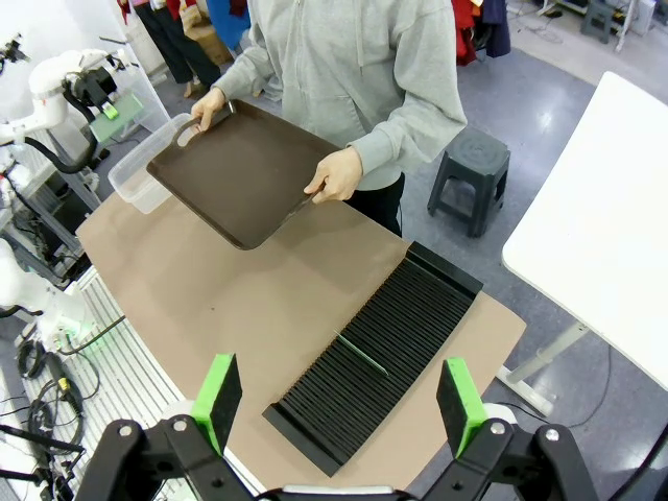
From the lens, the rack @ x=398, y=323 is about 73.5 cm away.
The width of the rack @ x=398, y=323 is 17.7 cm.
